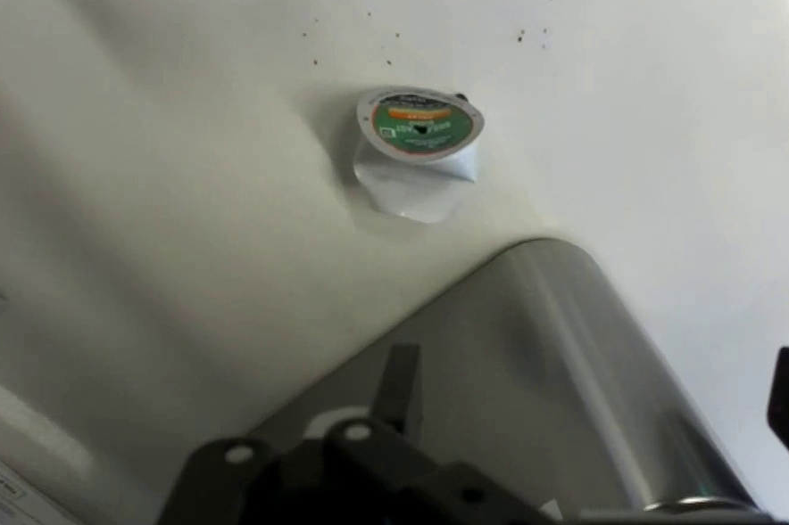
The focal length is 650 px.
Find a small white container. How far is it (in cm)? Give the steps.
Position in the image: (420, 125)
Opposite edges: (406, 216), (423, 89)
Apparent size = sqrt((423 - 406)^2 + (216 - 89)^2) = 128 px
Physical size: about 5.4 cm
Depth = focal length * physical size / apparent size = 650 * 5.4 / 128 = 27.4 cm
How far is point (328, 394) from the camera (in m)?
0.330
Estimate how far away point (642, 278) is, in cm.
34.9
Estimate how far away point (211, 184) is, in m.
0.282
